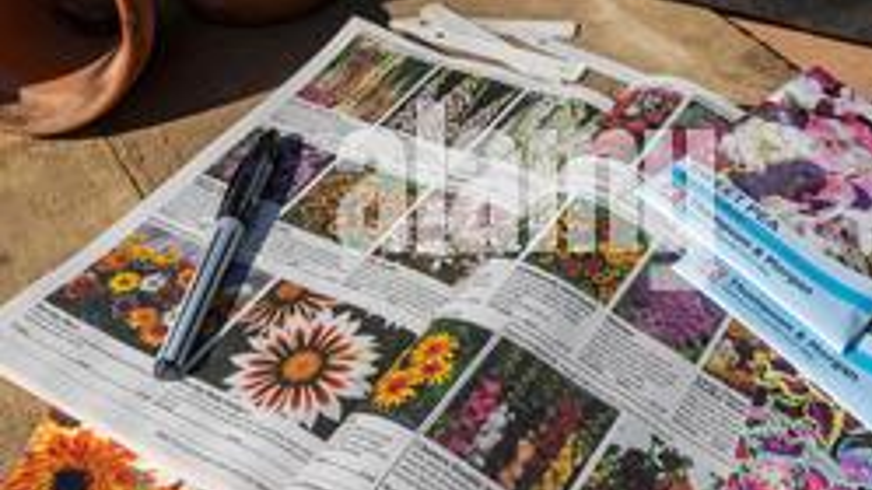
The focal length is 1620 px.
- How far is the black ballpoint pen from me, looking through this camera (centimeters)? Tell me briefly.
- Somewhere near 59.9 cm.
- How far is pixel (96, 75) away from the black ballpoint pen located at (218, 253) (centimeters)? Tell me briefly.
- Roughly 12.6 cm in a straight line.
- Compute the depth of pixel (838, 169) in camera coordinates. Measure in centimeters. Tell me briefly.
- Its depth is about 61.4 cm.
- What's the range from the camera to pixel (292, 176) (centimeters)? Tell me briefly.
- I'd estimate 64.5 cm.
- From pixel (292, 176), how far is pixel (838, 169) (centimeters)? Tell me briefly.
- About 21.3 cm apart.
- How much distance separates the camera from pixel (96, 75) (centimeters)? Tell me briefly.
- It's about 67.6 cm away.
